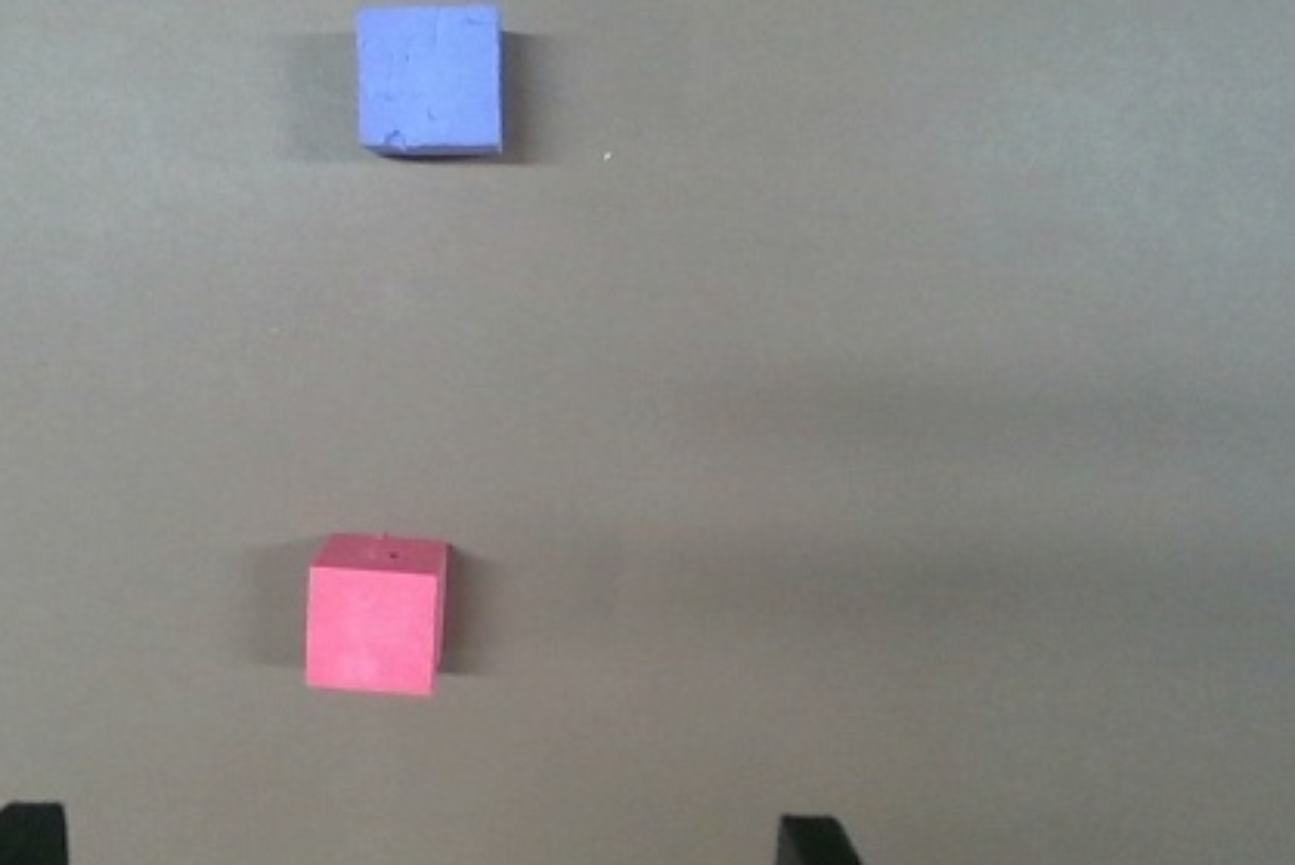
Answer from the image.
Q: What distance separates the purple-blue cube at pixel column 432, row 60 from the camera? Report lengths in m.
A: 0.517 metres
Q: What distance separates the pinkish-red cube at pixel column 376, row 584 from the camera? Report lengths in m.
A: 0.555 metres
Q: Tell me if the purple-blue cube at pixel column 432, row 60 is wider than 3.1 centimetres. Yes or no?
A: yes
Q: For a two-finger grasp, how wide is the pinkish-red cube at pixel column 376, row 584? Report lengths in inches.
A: 2.4 inches
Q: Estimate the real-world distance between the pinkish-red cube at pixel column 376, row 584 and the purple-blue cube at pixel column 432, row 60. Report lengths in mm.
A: 235 millimetres
